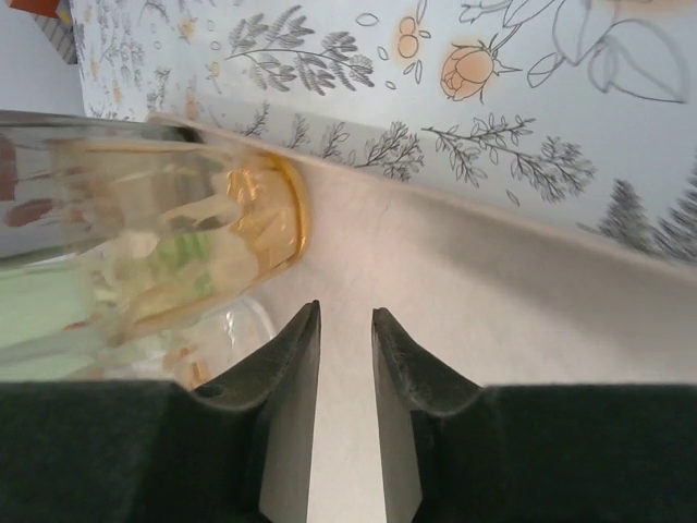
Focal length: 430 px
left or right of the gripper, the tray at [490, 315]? Right.
